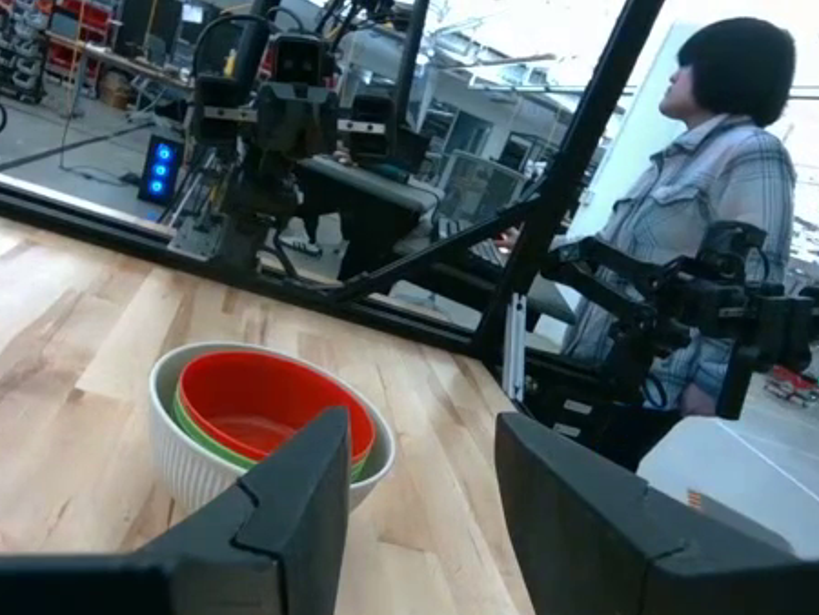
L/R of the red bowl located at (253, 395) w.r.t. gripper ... Left
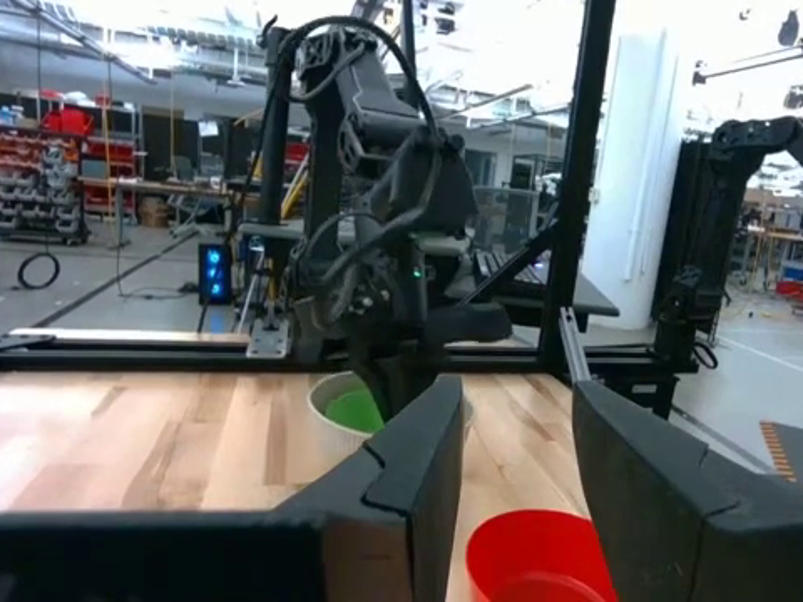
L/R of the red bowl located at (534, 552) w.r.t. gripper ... Right
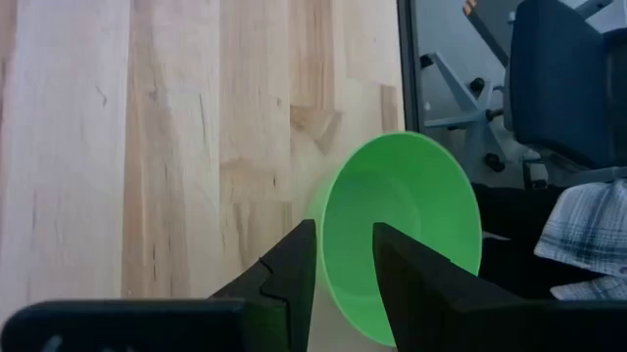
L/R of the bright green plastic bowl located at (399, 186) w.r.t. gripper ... Right
